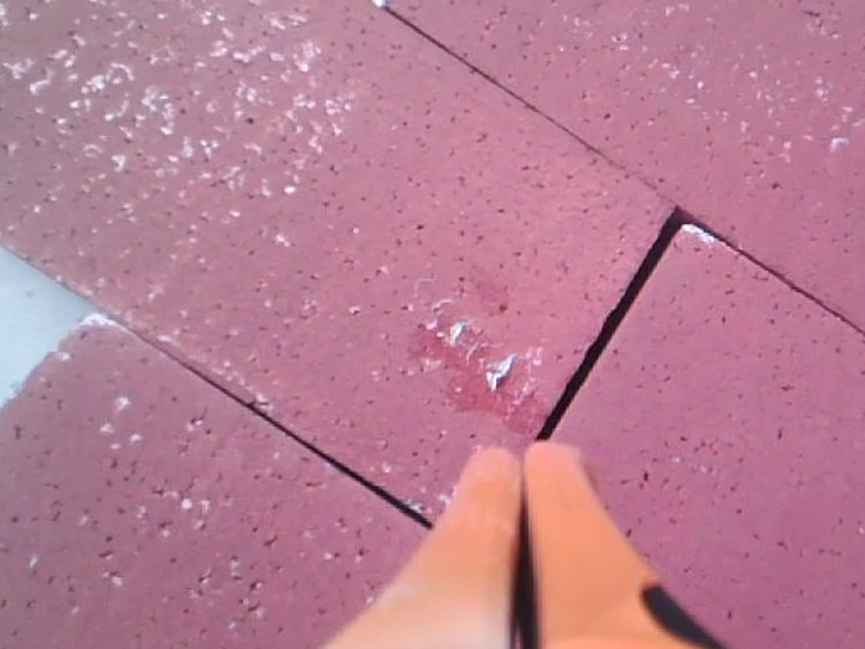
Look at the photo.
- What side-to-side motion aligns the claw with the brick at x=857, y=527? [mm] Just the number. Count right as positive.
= +97
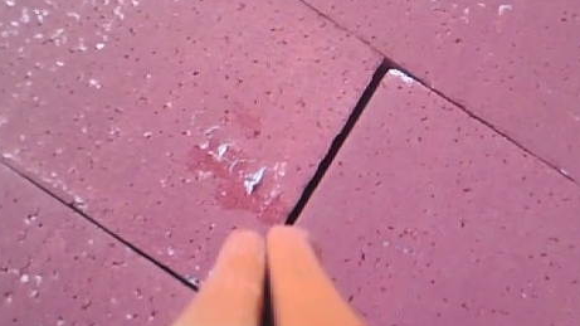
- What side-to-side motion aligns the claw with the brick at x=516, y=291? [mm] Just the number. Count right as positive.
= +98
